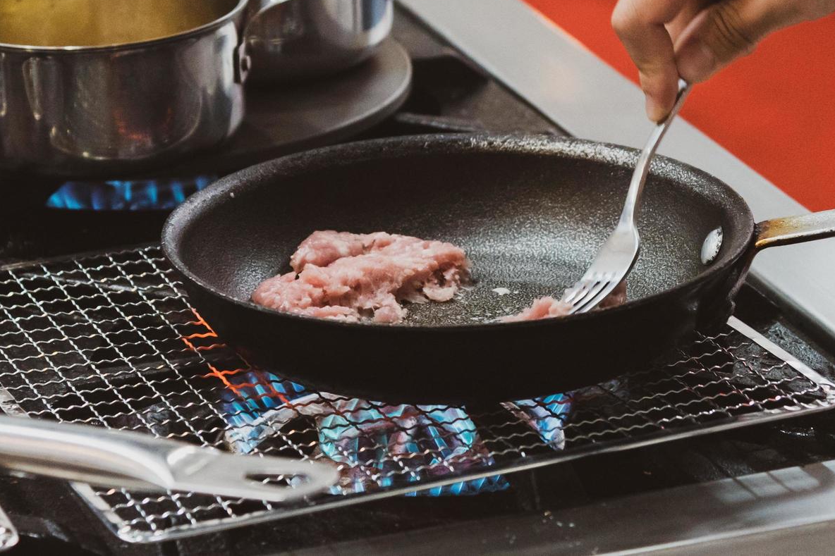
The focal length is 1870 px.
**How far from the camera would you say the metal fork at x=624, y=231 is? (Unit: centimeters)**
Roughly 85.7 cm from the viewpoint.

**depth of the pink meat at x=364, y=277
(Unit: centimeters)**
I'd say 85.4 cm.

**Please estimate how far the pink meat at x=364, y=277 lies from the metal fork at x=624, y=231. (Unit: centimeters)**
Somewhere around 12.1 cm.

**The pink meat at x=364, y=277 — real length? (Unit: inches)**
close to 3.9 in

